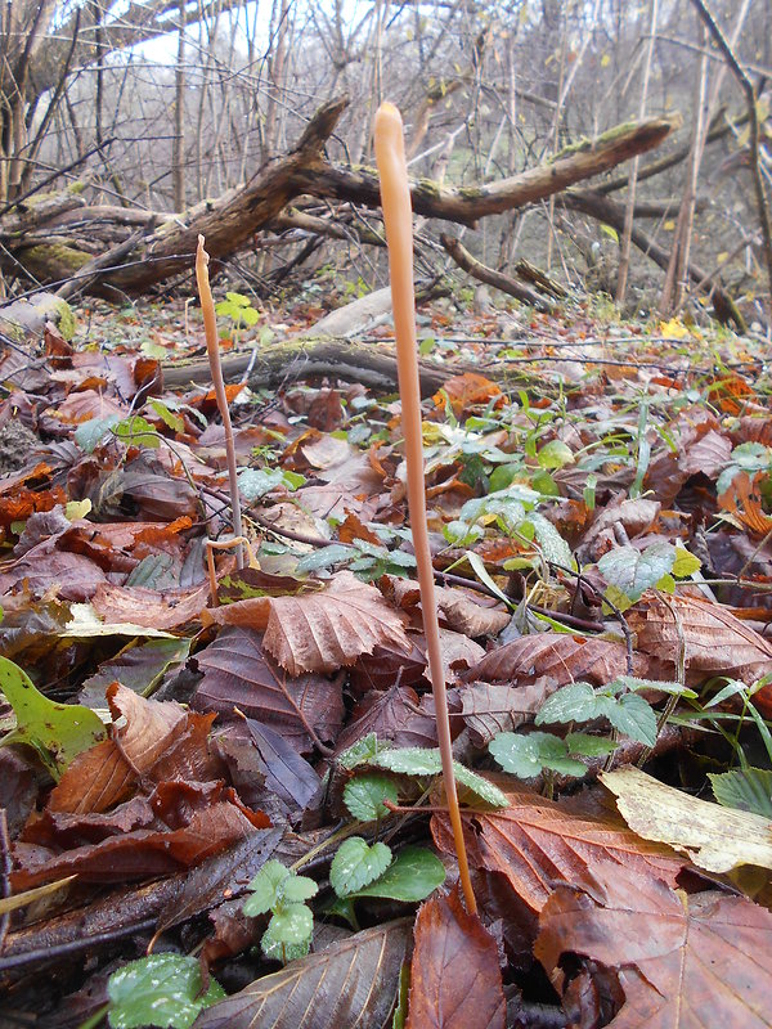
Operator: For this image, determine the depth of the bare tree trunk at pixel <686, 203>.
Robot: The camera is separated from the bare tree trunk at pixel <686, 203> by 255.2 cm.
Operator: Based on this photo, what's the distance between the dead log at pixel <499, 189> and the bare tree trunk at pixel <686, 203>?
Robot: The segment joining the dead log at pixel <499, 189> and the bare tree trunk at pixel <686, 203> has a length of 84.1 cm.
Operator: Give me the range from the camera to the dead log at pixel <499, 189>.
Robot: The camera is separated from the dead log at pixel <499, 189> by 202.2 cm.
